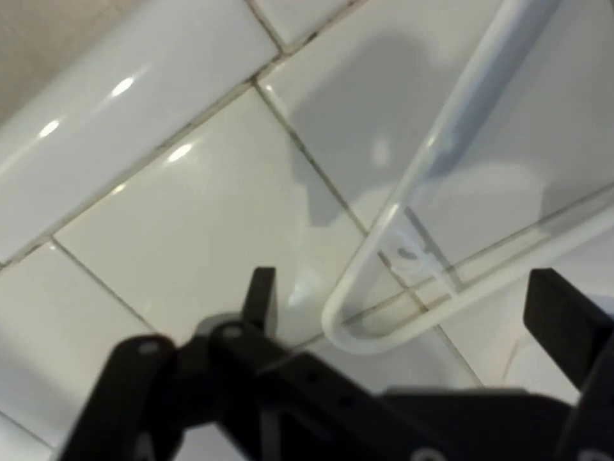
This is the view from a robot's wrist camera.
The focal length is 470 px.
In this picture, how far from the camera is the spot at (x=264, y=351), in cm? 10.6cm.
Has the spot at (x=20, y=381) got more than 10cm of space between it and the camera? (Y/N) Y.
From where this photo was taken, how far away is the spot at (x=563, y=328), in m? 0.136m.
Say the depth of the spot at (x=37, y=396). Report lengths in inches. 10.1in.
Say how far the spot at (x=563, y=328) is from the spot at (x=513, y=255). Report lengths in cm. 6.9cm.
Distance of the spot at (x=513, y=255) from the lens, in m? 0.201m.
